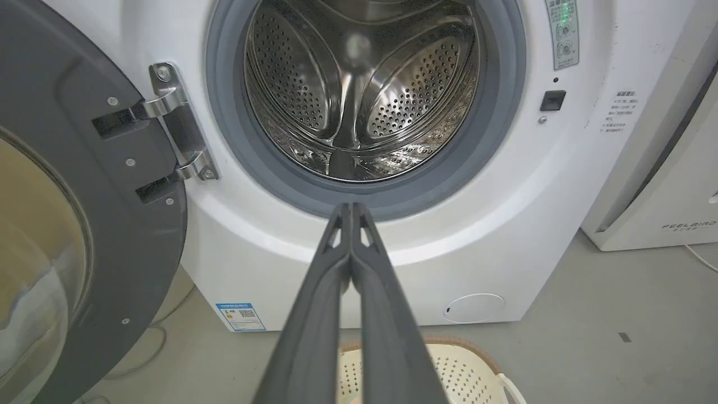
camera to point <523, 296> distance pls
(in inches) 19.7 inches
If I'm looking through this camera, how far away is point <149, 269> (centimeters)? 31.3 centimeters
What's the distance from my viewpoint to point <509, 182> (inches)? 14.3 inches
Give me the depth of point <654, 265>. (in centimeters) 65.8 centimeters
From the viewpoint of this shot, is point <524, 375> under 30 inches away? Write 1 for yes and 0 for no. 1
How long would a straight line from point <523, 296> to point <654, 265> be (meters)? 0.484 meters
